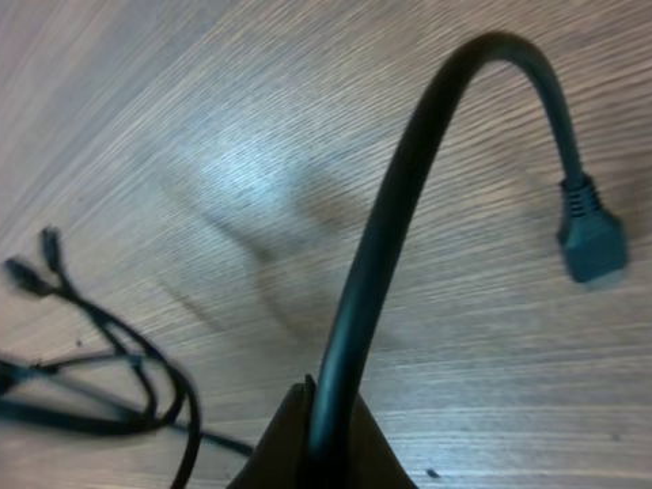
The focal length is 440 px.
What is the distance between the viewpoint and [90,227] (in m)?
0.358

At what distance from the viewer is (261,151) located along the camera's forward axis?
0.811 feet

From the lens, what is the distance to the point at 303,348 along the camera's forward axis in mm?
261

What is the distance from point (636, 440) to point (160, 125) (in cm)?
30.2

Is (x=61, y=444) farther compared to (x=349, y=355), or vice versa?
(x=61, y=444)

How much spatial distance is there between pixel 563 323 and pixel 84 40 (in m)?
0.349

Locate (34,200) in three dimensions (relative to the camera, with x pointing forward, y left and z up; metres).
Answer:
(0.399, 0.266, 0.040)

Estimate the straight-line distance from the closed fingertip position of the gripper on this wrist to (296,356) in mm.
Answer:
175

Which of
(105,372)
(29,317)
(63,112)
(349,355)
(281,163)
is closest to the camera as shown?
(349,355)

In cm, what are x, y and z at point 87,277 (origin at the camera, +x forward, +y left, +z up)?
(37.6, 20.5, -2.9)

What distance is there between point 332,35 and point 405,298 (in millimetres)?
132

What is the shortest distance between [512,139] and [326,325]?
0.446 feet

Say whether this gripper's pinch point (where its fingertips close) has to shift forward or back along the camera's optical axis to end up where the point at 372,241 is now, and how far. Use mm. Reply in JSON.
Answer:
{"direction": "back", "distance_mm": 27}

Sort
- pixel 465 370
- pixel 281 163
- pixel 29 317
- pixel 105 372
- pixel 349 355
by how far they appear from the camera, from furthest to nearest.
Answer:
1. pixel 29 317
2. pixel 105 372
3. pixel 281 163
4. pixel 465 370
5. pixel 349 355

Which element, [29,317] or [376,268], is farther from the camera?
[29,317]

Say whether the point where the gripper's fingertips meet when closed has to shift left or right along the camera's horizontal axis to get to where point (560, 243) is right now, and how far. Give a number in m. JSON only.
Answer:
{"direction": "right", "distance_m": 0.093}

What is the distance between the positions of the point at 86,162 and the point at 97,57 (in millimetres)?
80

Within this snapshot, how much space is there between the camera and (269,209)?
253 millimetres

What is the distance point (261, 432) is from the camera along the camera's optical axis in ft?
0.977

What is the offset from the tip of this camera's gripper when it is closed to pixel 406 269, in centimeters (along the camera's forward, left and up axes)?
(12.0, -4.0, 2.2)

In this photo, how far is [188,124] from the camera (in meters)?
0.274

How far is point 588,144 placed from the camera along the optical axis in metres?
0.164

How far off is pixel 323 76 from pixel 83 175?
0.233 metres

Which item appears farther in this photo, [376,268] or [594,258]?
[594,258]

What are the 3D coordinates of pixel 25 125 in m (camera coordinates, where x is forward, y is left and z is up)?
(0.380, 0.262, 0.104)

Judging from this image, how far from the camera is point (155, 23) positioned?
27.0 cm

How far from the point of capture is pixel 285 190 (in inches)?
9.62
